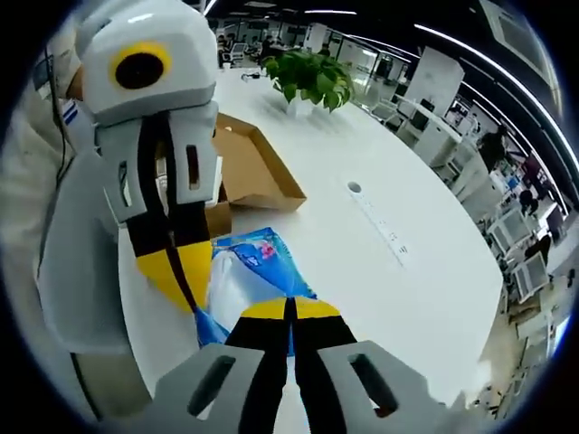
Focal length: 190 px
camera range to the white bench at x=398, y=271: 14.2 inches
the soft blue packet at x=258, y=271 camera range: 5.5 inches
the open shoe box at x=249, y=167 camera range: 15.9 inches
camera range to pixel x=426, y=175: 26.5 inches
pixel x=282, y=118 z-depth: 27.2 inches
